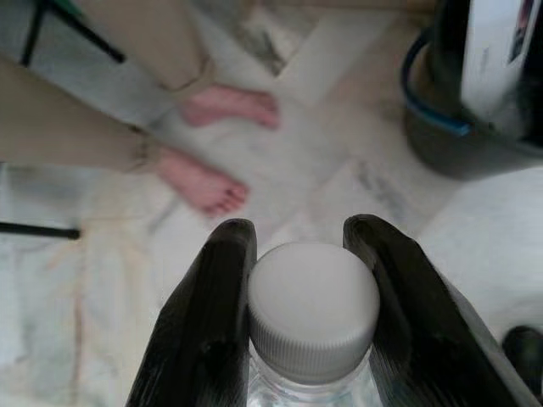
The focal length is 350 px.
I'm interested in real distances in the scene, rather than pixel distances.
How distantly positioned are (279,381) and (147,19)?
48.1cm

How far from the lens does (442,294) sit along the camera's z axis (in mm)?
62

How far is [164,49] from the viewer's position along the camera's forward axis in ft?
1.611

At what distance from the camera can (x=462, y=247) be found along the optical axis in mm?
632

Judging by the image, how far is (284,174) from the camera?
702mm

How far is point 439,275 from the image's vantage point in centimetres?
6.7

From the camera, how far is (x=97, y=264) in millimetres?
754

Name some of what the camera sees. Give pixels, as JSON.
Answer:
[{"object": "white-capped clear bottle", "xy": [313, 309]}]

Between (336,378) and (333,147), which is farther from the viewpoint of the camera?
(333,147)

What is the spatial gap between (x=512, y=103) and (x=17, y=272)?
107.8 centimetres

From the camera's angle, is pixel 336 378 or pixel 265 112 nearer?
pixel 336 378

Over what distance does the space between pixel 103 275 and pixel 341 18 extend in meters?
0.785

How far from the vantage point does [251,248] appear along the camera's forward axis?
3.22 inches

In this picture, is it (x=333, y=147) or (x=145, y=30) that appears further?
(x=333, y=147)

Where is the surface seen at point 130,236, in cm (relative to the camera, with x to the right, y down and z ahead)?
(-31.4, 8.1, 74.6)

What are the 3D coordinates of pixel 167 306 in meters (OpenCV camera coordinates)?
(-0.020, 0.020, 0.065)

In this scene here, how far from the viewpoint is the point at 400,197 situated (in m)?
0.663

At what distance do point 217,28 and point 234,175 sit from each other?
36.2 centimetres
